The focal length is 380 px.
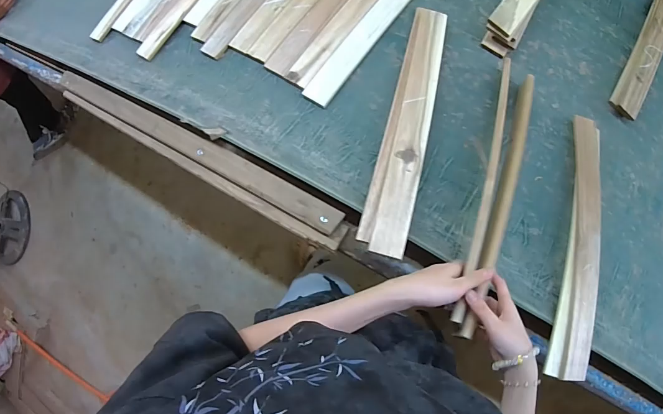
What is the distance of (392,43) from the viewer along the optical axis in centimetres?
61.1

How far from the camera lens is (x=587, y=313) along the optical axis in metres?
0.443

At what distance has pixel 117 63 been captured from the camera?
2.146 ft

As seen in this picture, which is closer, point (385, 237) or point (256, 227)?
point (385, 237)

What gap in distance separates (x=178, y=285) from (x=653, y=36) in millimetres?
1634

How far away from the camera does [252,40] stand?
0.630 meters

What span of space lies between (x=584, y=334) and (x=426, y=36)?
20.29 inches

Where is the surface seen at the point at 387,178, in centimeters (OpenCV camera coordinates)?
(7.5, -3.8, 50.7)

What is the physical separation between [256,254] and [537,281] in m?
1.020

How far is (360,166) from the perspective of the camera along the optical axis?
1.864 ft

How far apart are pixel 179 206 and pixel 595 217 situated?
138.0 cm

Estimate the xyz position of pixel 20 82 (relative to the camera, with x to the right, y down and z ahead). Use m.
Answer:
(-1.329, -0.579, 1.178)

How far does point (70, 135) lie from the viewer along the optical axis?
1534 millimetres

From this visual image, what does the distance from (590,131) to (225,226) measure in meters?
1.209

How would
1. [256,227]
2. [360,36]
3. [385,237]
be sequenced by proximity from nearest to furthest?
[385,237], [360,36], [256,227]

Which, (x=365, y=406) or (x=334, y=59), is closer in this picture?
(x=365, y=406)

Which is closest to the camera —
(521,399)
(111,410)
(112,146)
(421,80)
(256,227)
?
(111,410)

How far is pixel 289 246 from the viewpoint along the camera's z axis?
1.337 meters

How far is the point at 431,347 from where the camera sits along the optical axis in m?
0.439

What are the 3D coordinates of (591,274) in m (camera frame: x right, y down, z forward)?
(0.381, 0.090, 0.457)

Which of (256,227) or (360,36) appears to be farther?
(256,227)

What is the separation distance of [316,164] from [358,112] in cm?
11.9

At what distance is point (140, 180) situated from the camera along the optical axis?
4.871 ft
